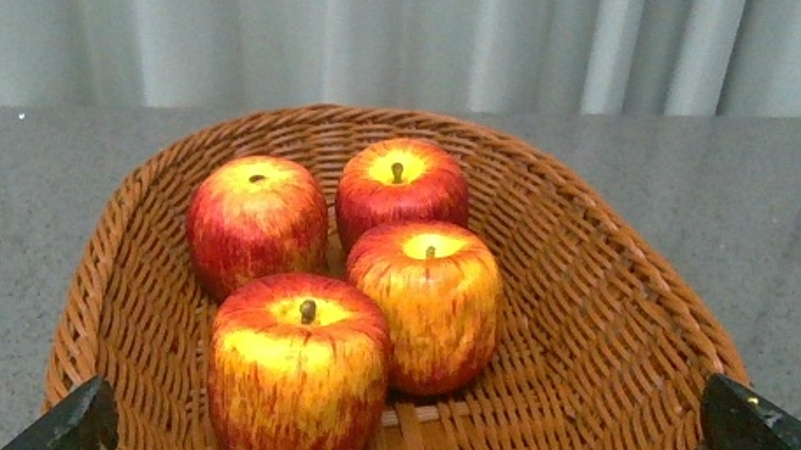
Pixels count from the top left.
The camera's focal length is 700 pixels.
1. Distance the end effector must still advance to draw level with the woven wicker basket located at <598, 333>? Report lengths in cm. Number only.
16.0
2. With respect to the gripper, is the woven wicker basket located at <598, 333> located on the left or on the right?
right
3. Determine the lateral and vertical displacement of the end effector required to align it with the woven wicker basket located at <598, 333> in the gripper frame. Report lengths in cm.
right: 10.4, then down: 11.5
